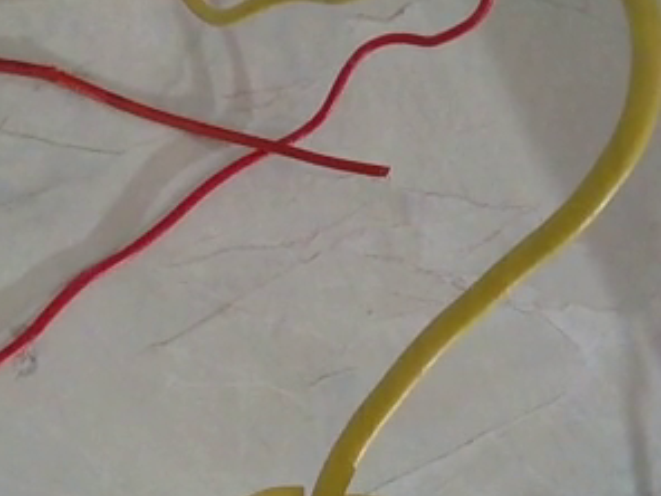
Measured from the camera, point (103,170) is 21.6 cm away.
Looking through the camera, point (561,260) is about 32.7 cm away.
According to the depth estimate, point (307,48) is 25.8 cm from the camera.
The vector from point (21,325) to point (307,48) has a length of 11.5 cm.
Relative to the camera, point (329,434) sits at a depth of 25.6 cm.
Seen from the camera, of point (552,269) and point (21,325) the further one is point (552,269).
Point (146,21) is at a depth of 22.5 cm.
